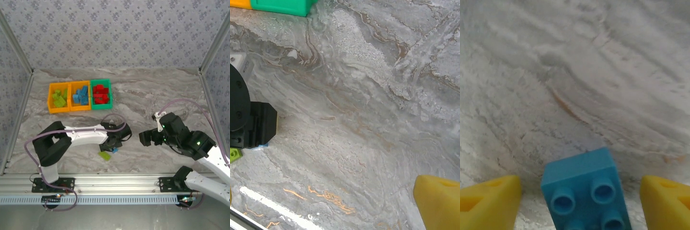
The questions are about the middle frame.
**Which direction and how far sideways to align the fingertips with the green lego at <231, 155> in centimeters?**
From here, 15.3 centimetres to the left.

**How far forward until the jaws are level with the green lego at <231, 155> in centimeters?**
19.0 centimetres from the fingertips.

